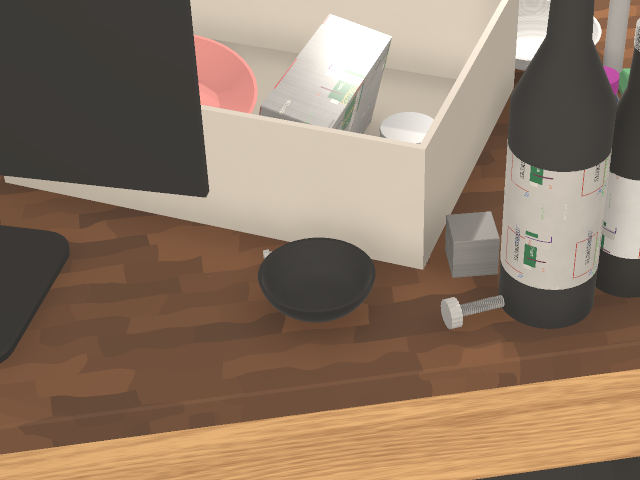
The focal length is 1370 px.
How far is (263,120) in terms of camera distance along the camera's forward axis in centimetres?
110.0

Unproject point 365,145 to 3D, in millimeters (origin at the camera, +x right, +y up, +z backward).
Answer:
(36, 75, -1078)

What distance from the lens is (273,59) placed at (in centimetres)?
140.6

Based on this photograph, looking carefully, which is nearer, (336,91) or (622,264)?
(622,264)

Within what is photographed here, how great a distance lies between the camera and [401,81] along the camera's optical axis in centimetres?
136.4

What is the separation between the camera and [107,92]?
0.96 m

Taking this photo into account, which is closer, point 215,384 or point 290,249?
point 215,384

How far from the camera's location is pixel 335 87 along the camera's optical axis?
3.831ft

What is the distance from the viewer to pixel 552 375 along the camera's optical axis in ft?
3.48

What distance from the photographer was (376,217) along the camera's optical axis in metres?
1.12

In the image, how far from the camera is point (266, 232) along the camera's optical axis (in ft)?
3.85

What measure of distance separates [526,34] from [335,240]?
0.43 metres

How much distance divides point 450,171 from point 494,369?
19.4 cm

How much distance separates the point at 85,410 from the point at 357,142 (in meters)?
0.29

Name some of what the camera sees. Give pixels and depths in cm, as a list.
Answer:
- cube (472, 244): 110.3 cm

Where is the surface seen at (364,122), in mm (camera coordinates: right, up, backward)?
(41, 109, -1273)

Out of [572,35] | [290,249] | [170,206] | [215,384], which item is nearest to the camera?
[572,35]

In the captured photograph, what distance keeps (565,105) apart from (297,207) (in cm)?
27.7
